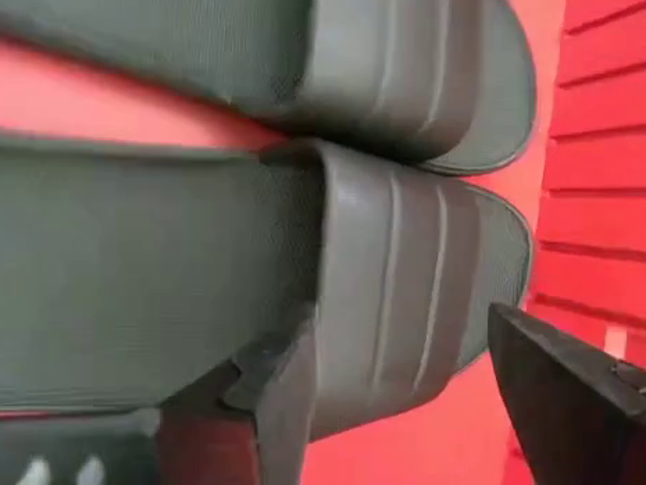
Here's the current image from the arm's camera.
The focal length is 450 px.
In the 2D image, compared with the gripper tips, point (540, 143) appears higher.
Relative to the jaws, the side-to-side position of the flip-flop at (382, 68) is 0.4 cm left.
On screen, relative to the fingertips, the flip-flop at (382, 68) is higher.
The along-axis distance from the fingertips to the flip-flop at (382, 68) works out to 5.8 cm.
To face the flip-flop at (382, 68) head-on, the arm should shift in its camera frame up.
